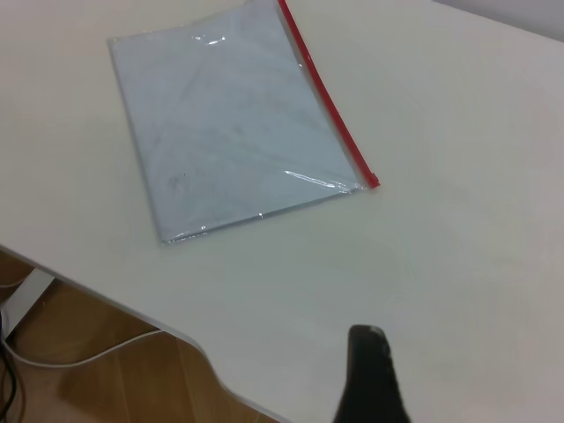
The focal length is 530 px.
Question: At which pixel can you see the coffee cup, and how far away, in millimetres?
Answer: I can't find the coffee cup in this picture.

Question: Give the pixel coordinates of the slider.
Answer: (374, 182)

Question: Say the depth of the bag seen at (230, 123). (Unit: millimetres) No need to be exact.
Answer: The camera is separated from the bag seen at (230, 123) by 611 millimetres.

